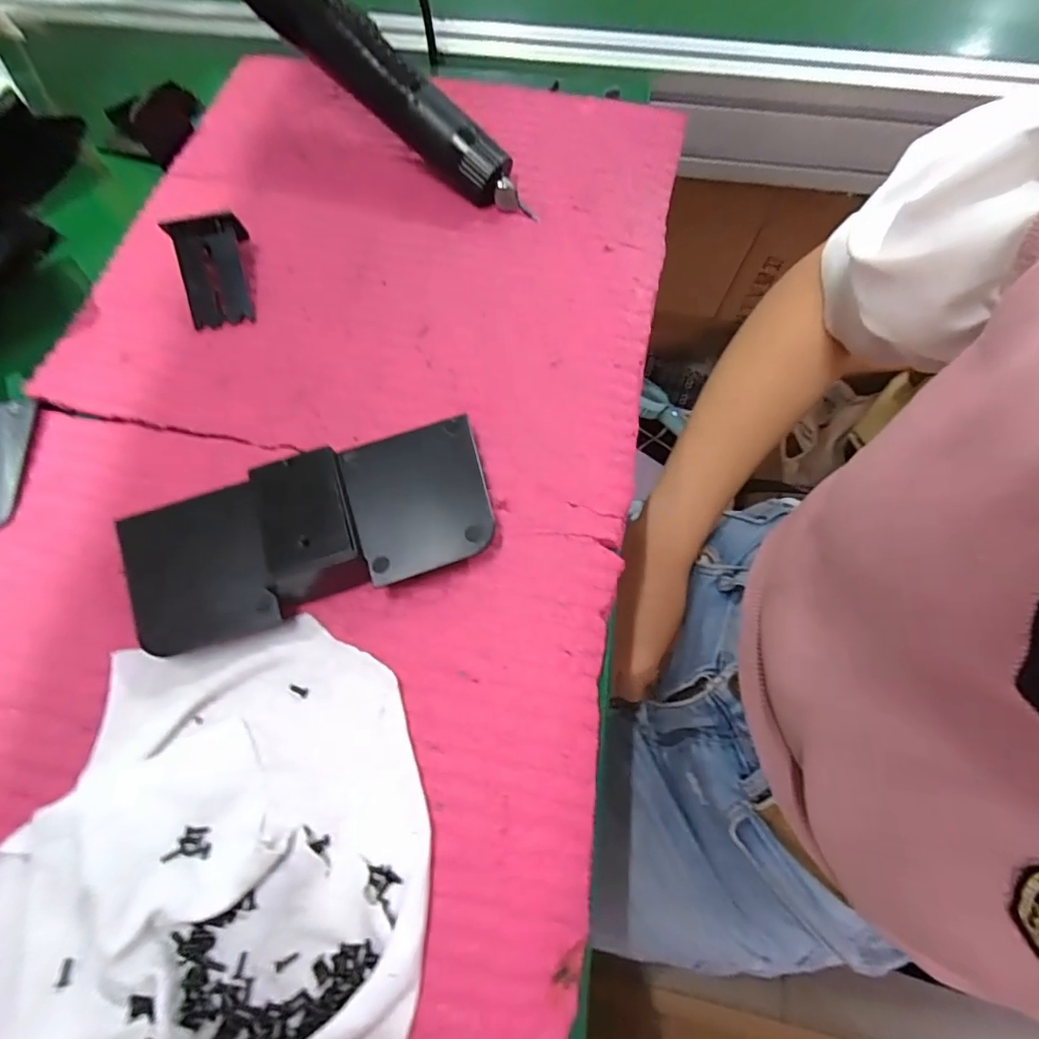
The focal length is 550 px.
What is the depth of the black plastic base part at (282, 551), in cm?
24.9
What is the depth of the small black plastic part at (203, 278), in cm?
30.5
